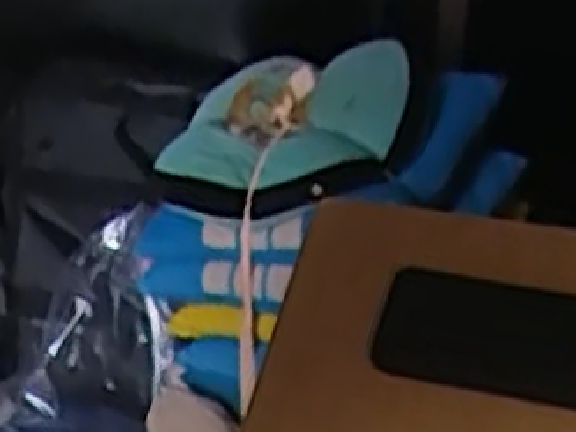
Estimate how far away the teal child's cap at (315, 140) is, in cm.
128.6
